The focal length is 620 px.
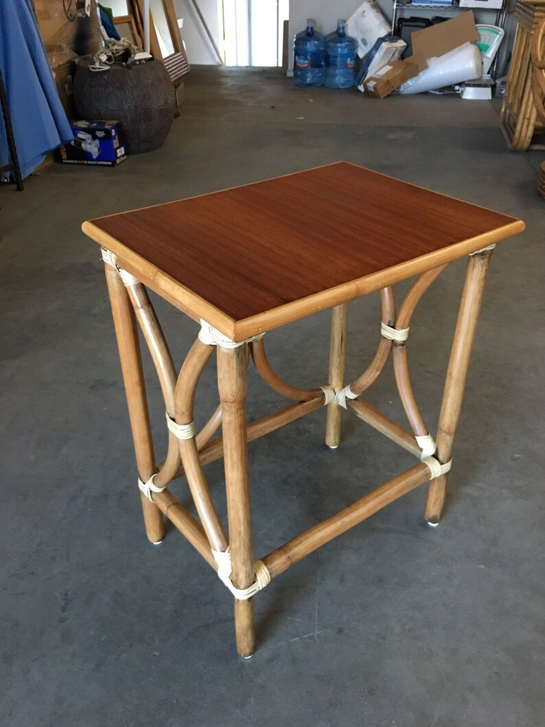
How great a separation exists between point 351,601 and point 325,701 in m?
0.22

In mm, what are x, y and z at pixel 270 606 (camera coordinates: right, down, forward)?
(-5, 502, 1286)

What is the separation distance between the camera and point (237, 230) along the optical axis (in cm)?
105

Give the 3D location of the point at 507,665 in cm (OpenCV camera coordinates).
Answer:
(44, 57, 117)

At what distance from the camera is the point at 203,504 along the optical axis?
44.0 inches

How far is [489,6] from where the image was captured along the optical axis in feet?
18.2

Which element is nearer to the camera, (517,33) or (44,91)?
(44,91)

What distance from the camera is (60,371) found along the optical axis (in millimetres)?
2012

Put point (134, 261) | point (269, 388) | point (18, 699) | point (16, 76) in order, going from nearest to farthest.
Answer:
point (134, 261) → point (18, 699) → point (269, 388) → point (16, 76)

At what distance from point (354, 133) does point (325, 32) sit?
225cm

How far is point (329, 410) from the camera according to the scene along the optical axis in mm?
1653

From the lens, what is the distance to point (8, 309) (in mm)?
2369

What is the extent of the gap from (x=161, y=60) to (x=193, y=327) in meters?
4.11

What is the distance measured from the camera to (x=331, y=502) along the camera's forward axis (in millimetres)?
1534

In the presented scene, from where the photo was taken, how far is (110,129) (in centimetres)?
382

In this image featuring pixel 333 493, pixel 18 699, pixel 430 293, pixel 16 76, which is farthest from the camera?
pixel 16 76

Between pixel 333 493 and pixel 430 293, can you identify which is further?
pixel 430 293

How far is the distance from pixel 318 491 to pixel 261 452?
21 centimetres

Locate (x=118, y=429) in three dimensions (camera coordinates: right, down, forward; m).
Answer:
(-0.44, 0.19, 1.77)

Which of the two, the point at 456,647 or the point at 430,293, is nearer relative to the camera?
the point at 456,647

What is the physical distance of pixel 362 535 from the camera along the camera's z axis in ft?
4.74

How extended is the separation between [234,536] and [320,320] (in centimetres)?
136

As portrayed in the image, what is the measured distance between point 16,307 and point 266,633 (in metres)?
1.68
